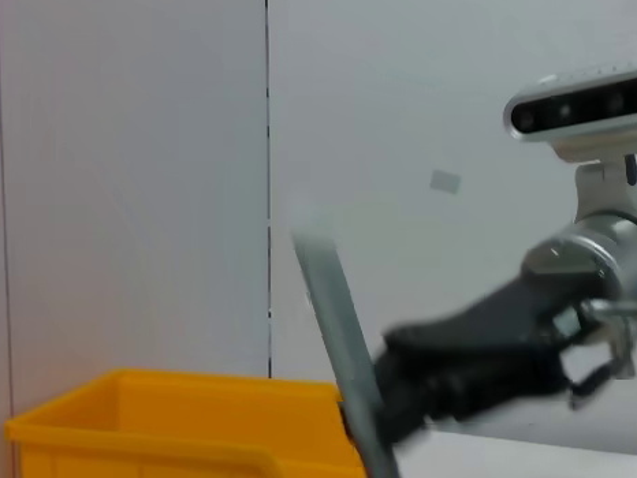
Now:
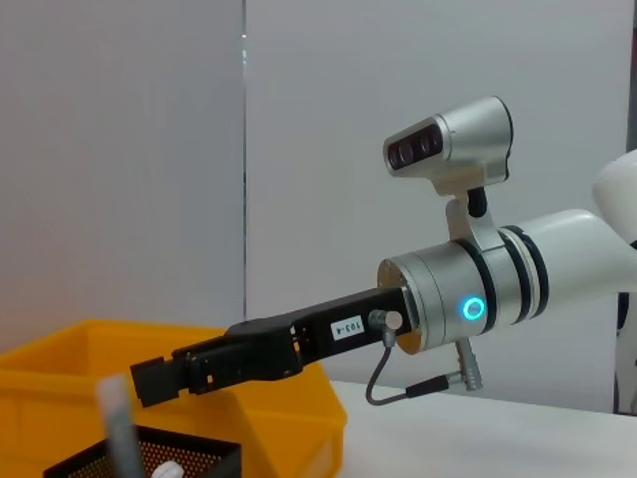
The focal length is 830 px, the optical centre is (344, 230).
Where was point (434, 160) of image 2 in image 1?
moved
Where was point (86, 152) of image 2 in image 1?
[116, 203]
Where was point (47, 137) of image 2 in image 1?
[79, 190]
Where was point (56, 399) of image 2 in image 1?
[91, 455]
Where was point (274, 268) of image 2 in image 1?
[298, 309]
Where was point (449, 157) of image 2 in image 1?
moved
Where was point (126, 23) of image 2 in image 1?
[154, 75]
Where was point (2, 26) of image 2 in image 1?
[36, 84]
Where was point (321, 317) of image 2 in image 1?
moved
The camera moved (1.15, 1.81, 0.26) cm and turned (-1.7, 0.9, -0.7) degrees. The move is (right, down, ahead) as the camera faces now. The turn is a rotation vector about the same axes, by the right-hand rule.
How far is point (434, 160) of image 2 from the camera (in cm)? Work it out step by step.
In image 1: it moved, so can't triangulate
Depth by eye ≈ 48.6 cm
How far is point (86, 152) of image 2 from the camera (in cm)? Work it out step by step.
In image 1: (116, 203)
Lens distortion: small
With the camera's turn undone = (116, 203) rotated by (1.7, -0.9, 0.7) degrees = (102, 175)
Parallax in y = 175 − 152 = 23 px
Pixels from centre = 175 − 230 = -55 px
Depth = (focal length × move down − pixels from centre × move ahead) ÷ parallax = (830 × 1.81 − (-55) × 0.26) ÷ 23 = (1502.3 − (-14.3)) ÷ 23 = 1516.6 ÷ 23 = 65.9 cm
